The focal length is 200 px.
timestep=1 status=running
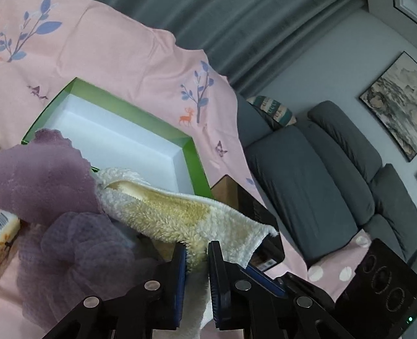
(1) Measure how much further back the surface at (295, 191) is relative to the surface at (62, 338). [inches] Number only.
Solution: 31.4
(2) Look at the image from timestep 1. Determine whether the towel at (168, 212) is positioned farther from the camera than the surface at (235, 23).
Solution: no
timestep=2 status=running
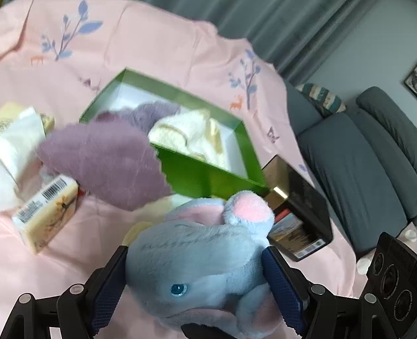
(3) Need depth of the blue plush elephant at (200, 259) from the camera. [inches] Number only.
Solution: 3.0
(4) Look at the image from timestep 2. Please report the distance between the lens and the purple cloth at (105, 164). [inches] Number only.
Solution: 6.8
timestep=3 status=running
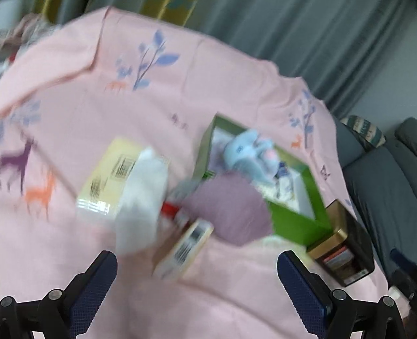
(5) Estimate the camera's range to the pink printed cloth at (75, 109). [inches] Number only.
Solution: 12.7
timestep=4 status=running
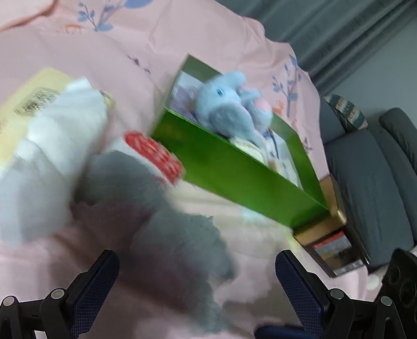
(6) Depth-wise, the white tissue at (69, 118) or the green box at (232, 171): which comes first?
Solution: white tissue
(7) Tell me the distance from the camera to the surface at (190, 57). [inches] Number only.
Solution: 11.5
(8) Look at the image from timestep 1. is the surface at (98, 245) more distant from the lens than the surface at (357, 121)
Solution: no
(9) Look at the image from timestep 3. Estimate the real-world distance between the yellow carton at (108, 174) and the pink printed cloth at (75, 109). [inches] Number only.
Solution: 9.0
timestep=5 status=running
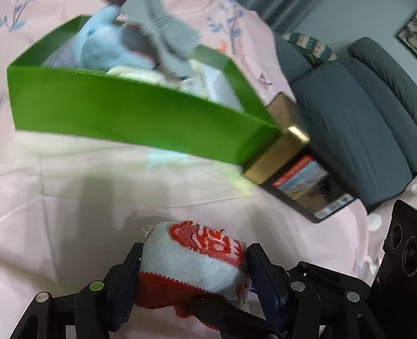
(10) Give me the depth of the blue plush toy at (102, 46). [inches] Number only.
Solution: 5.3
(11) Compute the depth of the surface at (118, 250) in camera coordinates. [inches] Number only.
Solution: 4.7
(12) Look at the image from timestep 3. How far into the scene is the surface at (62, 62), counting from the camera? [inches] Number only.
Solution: 13.8
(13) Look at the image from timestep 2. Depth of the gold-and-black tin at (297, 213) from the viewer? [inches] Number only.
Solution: 10.4
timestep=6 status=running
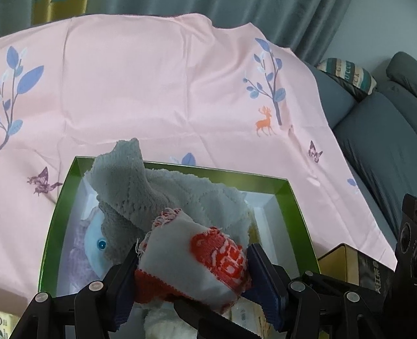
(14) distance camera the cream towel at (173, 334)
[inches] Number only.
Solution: 4.3
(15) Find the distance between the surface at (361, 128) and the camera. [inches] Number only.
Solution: 23.9
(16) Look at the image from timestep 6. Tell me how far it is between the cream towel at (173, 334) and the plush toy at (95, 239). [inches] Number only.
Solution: 3.6
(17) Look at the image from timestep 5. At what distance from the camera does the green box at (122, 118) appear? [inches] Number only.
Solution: 6.1
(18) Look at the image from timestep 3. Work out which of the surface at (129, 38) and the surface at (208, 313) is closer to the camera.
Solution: surface at (208, 313)
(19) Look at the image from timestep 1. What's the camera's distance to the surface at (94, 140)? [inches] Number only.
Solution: 12.0
